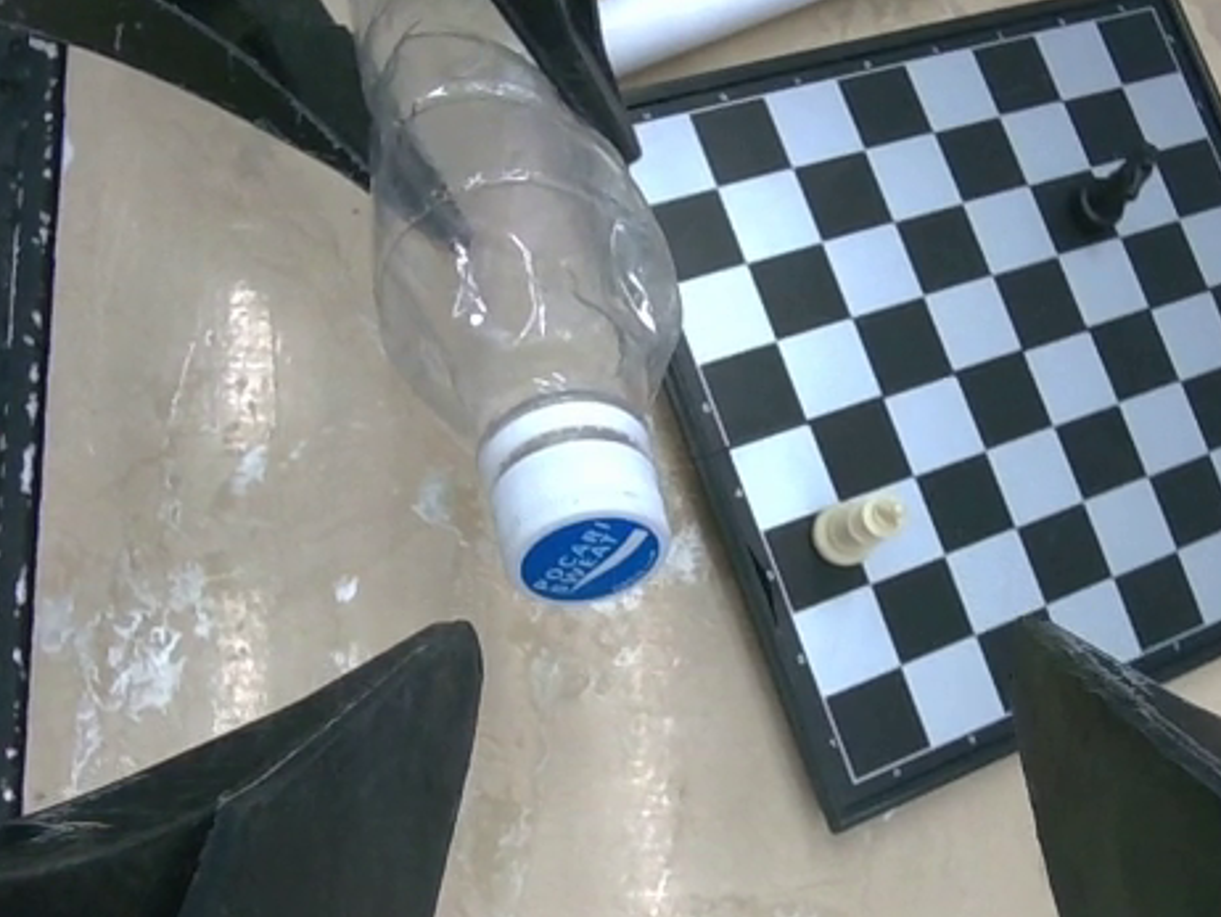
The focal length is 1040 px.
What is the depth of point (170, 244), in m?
0.403
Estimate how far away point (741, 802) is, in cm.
42.1
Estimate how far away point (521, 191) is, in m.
0.194
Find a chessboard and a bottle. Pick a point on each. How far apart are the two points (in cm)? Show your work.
Chessboard: pixel (1111, 432), depth ≈ 46.4 cm
Bottle: pixel (524, 265), depth ≈ 18.9 cm
Gap across the image ≈ 20.2 cm
Depth gap = 46.4 − 18.9 = 27.5 cm
Straight-line distance = √(gap across the image² + depth gap²) = √(20.2² + 27.5²) = 34.1 cm
